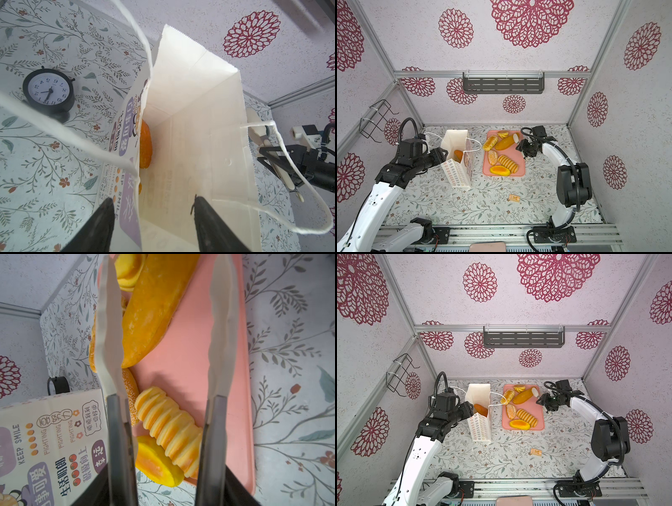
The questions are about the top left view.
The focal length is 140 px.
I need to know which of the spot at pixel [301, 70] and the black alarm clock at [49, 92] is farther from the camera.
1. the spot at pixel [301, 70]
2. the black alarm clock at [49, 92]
1
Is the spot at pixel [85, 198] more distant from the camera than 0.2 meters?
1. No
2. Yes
2
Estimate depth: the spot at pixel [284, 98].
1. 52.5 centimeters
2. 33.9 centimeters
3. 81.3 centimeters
3
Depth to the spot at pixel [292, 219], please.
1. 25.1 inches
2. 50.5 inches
1
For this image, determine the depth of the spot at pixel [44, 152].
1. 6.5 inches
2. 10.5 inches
2
